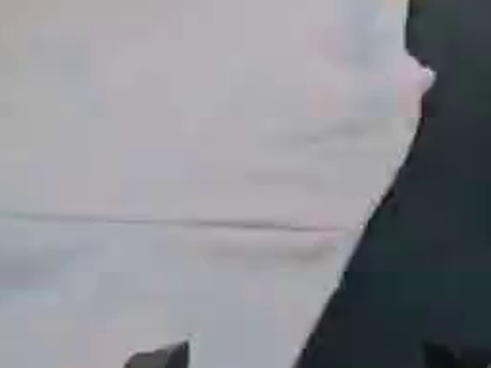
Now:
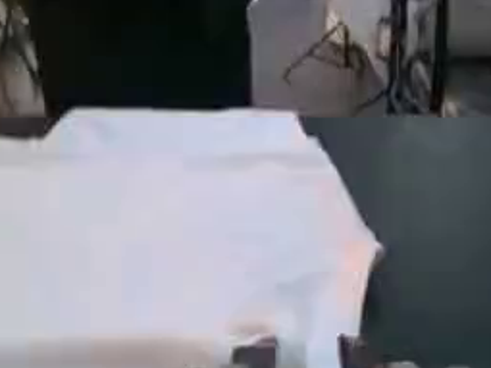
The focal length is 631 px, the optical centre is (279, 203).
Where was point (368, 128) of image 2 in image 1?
out of view
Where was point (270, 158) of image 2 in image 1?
out of view
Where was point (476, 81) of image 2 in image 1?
out of view
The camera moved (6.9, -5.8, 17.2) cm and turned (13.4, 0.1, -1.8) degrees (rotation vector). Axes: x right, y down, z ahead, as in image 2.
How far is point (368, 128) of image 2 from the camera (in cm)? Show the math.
Match in image 1: out of view, so can't triangulate
Depth by eye ≈ 48.3 cm
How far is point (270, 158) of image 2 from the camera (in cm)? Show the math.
Match in image 1: out of view, so can't triangulate
Depth by eye ≈ 43.3 cm
